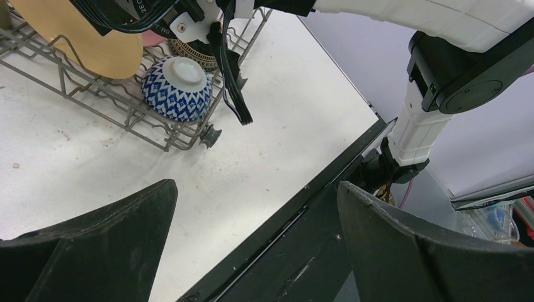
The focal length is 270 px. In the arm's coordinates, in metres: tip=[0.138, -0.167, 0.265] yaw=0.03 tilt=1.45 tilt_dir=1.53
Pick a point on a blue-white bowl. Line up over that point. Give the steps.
Blue-white bowl: pixel (177, 83)
Where the gripper would land: (156, 259)
Offset right in the image ≈ -0.032 m (as if seen from straight overhead; perspective puts the point's pixel right of the landing spot)
Offset up in the image ≈ 0.237 m
Image right, in the arm's axes = (cos(yaw), sin(yaw)) = (cos(0.03), sin(0.03)) = (1.000, 0.030)
Image up, in the arm's axes = (-sin(yaw), cos(yaw)) = (-0.030, 1.000)
Move = offset right × image right + offset up × image up = -0.032 × (1.000, 0.030) + 0.237 × (-0.030, 1.000) = (-0.039, 0.236) m
Target = tip + move = (0.138, -0.167) + (-0.039, 0.236) = (0.099, 0.069) m
Length of the move = √((-0.039)² + 0.236²) = 0.239 m
Lined up already (within 0.02 m)? 0.239 ≥ 0.02, so no
